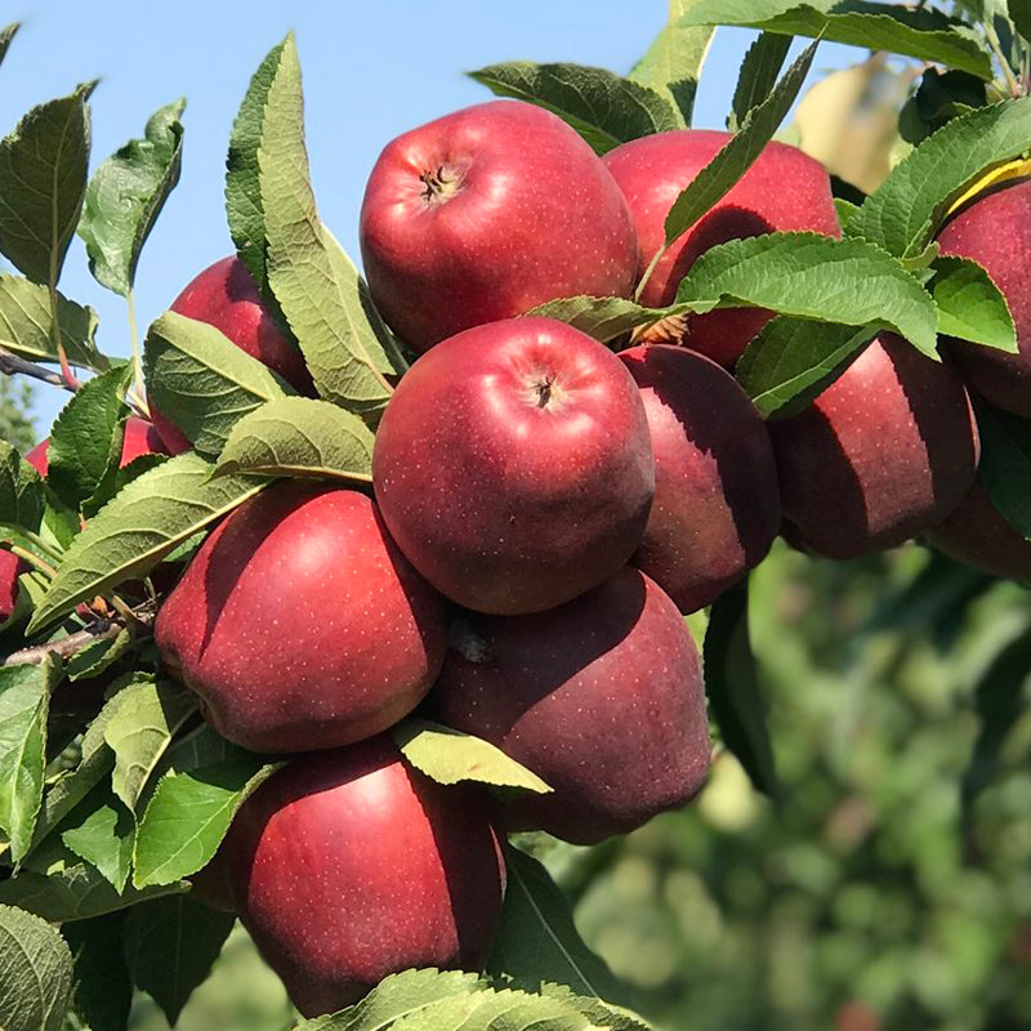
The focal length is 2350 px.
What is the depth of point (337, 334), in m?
0.641
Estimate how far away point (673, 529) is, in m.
0.657
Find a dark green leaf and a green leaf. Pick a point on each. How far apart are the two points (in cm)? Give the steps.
Dark green leaf: at (246, 174), depth: about 65.3 cm
Green leaf: at (315, 263), depth: about 64.4 cm
Gap in the image plane: about 3.2 cm
Depth gap = 65.3 - 64.4 = 0.9 cm
Total distance = sqrt(gap in the image plane^2 + depth gap^2) = sqrt(3.2^2 + 0.9^2) = 3.3 cm
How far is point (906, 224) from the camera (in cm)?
68.6
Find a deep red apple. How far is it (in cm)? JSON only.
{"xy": [514, 465], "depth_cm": 59.6}
